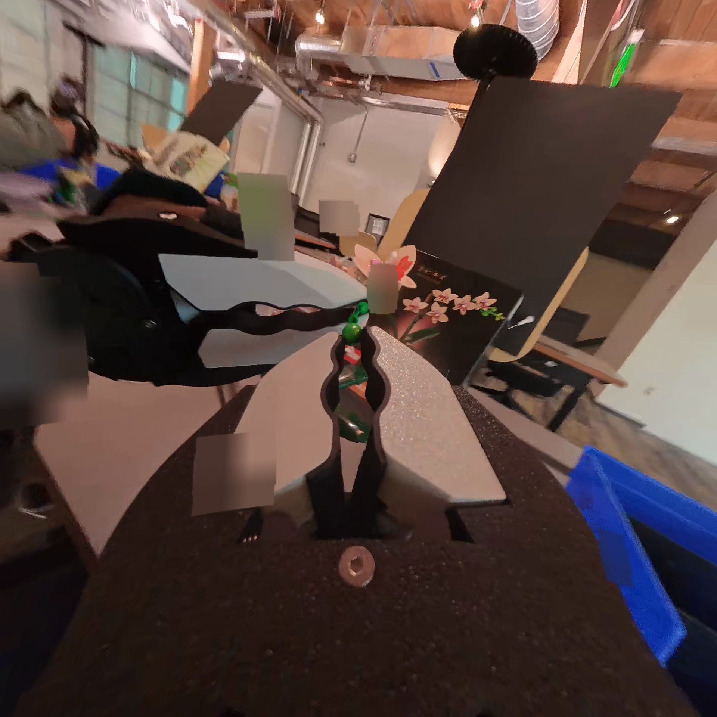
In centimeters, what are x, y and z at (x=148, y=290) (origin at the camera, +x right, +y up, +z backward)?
(-9.4, 3.1, -13.5)

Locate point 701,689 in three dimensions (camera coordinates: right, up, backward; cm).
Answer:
(26.8, -25.8, -23.5)

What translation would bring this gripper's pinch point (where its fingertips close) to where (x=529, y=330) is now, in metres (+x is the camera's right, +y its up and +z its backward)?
(0.275, 0.034, -0.338)

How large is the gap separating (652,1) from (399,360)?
4535 millimetres

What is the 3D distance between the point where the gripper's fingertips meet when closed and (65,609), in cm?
37.2

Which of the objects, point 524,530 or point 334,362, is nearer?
point 524,530

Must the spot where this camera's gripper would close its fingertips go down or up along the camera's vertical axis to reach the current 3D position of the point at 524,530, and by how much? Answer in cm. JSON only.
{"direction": "down", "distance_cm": 4.4}

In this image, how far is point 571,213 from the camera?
0.470 meters

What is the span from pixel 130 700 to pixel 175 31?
7.084 m

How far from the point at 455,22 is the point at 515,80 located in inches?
176.89

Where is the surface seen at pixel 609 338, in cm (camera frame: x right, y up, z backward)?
(399.8, 32.4, -478.9)

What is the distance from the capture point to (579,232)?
463 mm

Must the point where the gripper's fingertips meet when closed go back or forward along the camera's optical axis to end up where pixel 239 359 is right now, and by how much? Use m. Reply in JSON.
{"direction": "forward", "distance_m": 0.019}

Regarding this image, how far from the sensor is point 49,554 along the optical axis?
303 mm

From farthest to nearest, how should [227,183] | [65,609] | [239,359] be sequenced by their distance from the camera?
[227,183] → [65,609] → [239,359]

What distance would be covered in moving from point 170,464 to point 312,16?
6076mm

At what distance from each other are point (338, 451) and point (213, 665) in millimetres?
41

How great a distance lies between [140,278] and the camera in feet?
0.425

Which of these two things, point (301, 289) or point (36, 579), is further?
point (36, 579)

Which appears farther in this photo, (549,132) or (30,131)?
(30,131)

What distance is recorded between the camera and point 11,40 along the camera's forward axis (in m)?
4.141

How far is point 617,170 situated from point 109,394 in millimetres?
750

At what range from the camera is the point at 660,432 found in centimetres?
367.1

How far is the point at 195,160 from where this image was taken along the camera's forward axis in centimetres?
101.0

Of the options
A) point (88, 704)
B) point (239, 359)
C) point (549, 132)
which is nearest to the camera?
point (88, 704)

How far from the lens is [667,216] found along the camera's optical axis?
496.0cm

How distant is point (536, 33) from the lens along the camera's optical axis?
2.190 m
